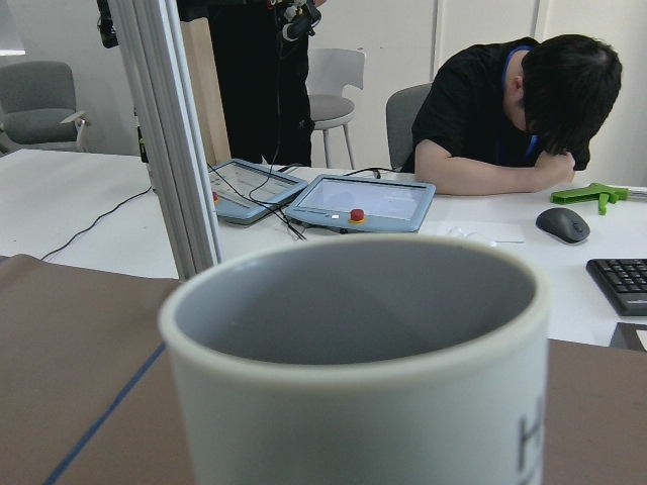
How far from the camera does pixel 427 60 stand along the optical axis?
2.220 m

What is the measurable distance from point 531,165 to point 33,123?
2.528m

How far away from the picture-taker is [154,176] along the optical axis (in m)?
0.559

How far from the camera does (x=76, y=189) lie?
1.295 m

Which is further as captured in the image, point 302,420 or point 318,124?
point 318,124

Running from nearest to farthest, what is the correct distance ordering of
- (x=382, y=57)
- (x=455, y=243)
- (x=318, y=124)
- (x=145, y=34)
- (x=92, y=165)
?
(x=455, y=243) < (x=145, y=34) < (x=92, y=165) < (x=318, y=124) < (x=382, y=57)

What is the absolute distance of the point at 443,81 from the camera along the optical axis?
3.709ft

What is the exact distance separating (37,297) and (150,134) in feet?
1.116

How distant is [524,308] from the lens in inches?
4.54

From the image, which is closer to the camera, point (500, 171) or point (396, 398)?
point (396, 398)

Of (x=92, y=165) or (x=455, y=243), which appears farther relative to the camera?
(x=92, y=165)

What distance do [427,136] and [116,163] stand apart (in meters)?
0.951

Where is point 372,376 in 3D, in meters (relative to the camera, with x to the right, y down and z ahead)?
(0.007, 0.020, 0.069)

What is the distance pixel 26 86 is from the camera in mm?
2498

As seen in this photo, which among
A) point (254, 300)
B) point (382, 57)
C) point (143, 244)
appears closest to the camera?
point (254, 300)

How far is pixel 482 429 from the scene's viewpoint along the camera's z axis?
72 mm

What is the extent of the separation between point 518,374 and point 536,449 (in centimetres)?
2.7

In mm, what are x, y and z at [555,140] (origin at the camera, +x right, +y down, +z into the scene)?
(491, -213, 994)

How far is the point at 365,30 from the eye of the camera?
2226 mm

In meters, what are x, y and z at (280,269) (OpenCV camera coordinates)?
(-0.012, 0.008, 0.130)

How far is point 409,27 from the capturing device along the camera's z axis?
2.169 m

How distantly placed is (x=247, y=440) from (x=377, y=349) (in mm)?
72

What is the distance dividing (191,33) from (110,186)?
471mm
